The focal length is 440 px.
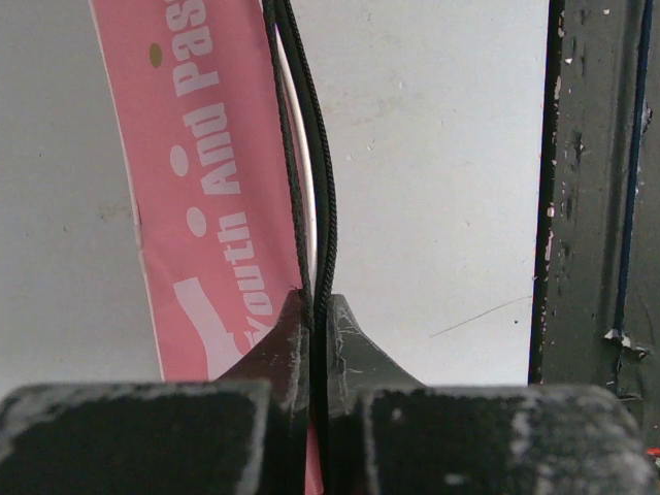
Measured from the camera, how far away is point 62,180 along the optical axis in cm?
24.1

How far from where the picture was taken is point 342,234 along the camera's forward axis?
272 mm

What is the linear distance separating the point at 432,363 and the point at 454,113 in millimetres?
161

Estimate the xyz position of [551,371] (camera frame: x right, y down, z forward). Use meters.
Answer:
(0.154, 0.087, 0.308)

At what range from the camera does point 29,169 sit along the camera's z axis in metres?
0.24

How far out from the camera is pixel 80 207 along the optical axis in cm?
24.4

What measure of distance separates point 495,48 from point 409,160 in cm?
8.6

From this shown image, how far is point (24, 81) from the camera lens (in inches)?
9.10

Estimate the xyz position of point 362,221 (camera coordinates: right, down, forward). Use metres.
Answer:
(0.020, -0.016, 0.272)

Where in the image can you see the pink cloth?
(208, 174)

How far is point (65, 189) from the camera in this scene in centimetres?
24.2

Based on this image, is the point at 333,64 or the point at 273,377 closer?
the point at 273,377

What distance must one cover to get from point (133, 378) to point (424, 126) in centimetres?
23.2

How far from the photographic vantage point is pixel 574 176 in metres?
0.29

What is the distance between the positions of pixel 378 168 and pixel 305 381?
206 mm

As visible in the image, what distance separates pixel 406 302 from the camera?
285 mm

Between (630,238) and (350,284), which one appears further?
(630,238)

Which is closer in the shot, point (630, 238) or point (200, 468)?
point (200, 468)
